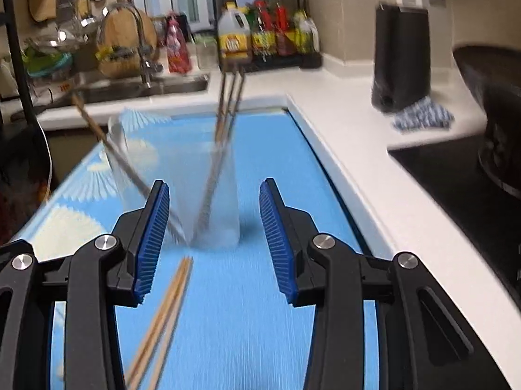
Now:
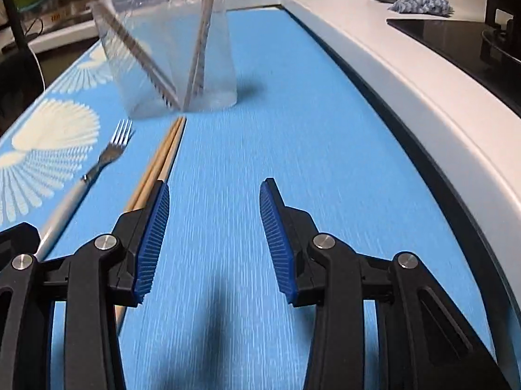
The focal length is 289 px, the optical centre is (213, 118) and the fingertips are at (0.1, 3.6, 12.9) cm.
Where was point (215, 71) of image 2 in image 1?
[220, 209]
